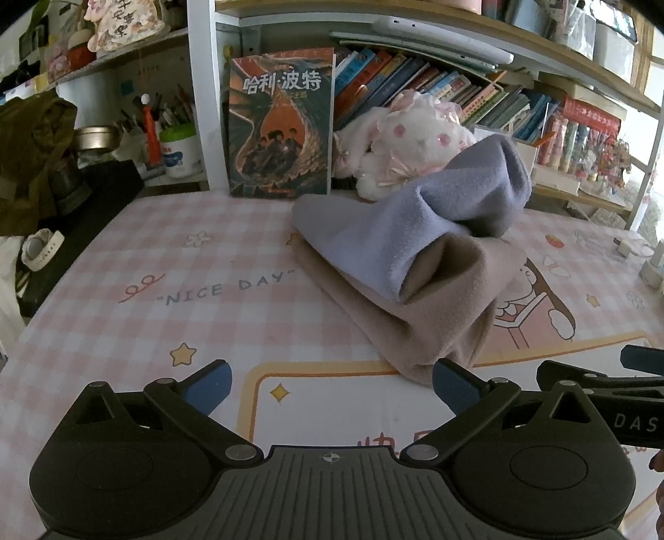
Operator: Judging from the image, how far is the round tin at (x=96, y=137) from the garment at (x=398, y=266)? [centimeters] Round it.
Robot: 64cm
Operator: Judging from the image, how far is the pen cup at (x=180, y=145) from the upright book at (x=282, y=124)? [centimeters] Round it.
Robot: 24cm
Operator: Judging from the image, how far is the plush rabbit at (x=409, y=141) from the desk mat at (x=124, y=315)? [centimeters] Round it.
Robot: 41cm
Operator: Judging from the image, how far is the spot at pixel (x=234, y=146) from the spot at pixel (x=67, y=310)? [centimeters] Round it.
Robot: 34cm
Operator: Judging from the image, how far is the spot at pixel (x=475, y=119) from the spot at pixel (x=92, y=354)? [centimeters] Round it.
Robot: 68cm
Operator: Judging from the image, how far is the spot at pixel (x=223, y=45) from the spot at pixel (x=306, y=515)? [centimeters] Round it.
Robot: 68cm
